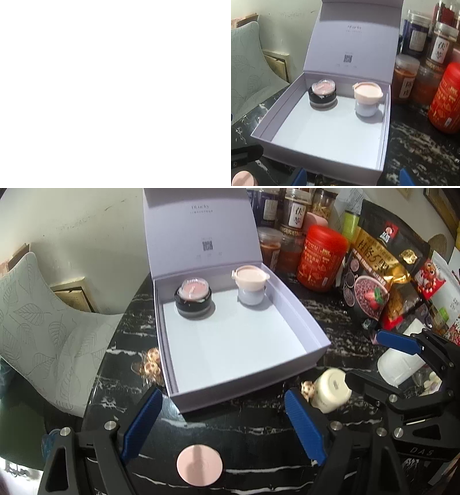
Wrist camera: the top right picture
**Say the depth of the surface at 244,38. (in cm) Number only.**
75.1

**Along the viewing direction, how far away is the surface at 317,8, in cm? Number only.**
61.4

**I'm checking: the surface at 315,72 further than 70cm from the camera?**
nope

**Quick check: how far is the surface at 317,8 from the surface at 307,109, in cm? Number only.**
50.7

